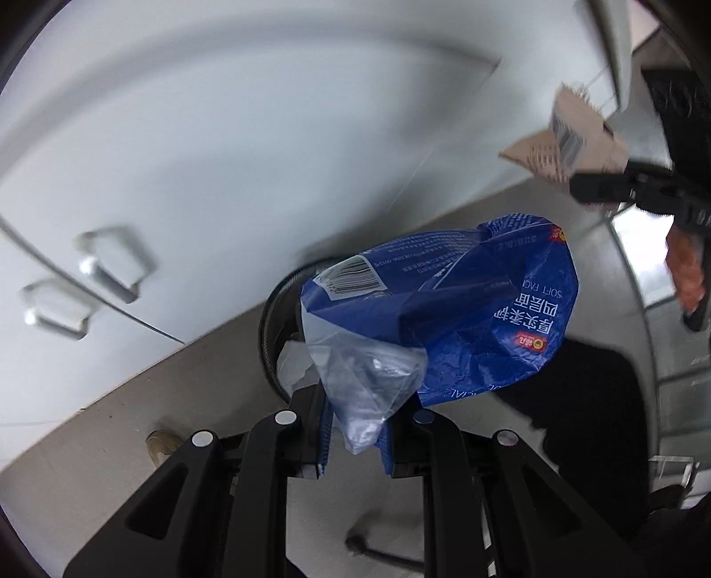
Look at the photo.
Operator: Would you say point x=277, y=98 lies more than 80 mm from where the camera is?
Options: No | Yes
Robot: Yes
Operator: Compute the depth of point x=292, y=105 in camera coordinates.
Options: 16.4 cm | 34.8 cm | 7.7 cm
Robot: 16.4 cm
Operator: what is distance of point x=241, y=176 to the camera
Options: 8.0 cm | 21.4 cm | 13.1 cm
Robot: 21.4 cm
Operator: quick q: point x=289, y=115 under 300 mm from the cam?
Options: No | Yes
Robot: Yes
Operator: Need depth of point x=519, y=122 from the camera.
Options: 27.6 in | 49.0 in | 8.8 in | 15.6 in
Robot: 15.6 in
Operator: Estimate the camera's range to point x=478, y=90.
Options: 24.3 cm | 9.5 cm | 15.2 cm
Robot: 24.3 cm
